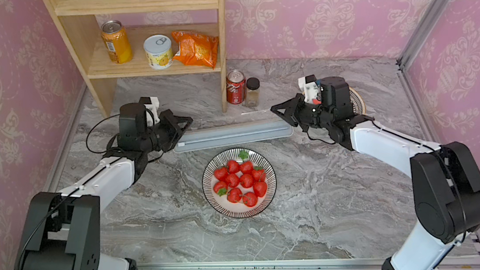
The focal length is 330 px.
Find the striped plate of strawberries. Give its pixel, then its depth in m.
(222, 205), 0.872 m
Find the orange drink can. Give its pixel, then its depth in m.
(117, 39), 0.850 m
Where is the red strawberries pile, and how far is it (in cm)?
(246, 182), 89.3 cm
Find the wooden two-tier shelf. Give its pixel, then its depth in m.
(75, 15), 0.741 m
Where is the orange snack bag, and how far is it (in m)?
(194, 49), 0.900 m
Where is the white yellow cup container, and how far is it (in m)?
(159, 50), 0.880 m
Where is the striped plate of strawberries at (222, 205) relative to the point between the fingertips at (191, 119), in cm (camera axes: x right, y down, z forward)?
8.5, 22.6, -2.1
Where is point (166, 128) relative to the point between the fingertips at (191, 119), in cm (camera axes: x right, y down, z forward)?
-4.9, 1.3, -9.2
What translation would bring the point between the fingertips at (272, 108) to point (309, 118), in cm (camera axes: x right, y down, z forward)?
7.9, 2.0, -10.3
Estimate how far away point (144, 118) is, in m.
0.72
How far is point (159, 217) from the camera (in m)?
0.87
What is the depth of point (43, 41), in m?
0.97
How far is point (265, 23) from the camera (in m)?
1.13
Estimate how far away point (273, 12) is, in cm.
109.2
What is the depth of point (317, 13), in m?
1.10
